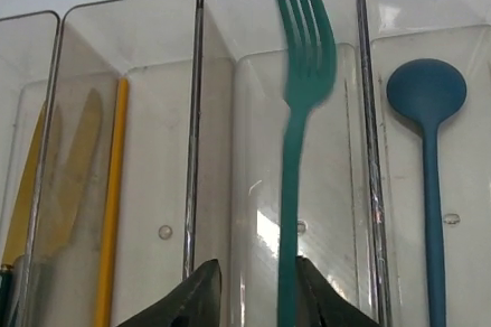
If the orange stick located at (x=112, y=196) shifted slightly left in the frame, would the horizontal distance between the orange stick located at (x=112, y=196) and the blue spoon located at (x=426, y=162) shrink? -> no
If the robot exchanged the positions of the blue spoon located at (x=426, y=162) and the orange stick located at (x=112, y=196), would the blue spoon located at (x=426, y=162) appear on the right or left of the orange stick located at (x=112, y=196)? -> left
